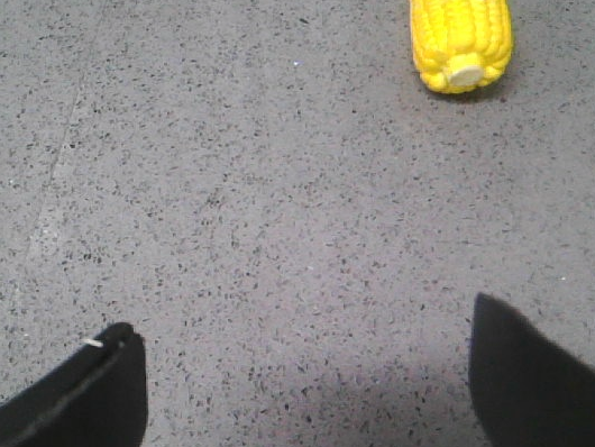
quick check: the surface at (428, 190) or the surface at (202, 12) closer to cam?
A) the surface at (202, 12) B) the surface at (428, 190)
B)

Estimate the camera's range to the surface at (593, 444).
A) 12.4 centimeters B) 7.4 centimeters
B)

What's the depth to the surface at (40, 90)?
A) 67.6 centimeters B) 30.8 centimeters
B)

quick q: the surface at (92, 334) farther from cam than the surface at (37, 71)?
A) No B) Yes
A)

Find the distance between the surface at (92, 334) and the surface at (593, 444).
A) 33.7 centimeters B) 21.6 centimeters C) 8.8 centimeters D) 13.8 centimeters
B)

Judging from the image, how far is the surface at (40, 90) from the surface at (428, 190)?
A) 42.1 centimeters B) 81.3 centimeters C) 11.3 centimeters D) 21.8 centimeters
D)

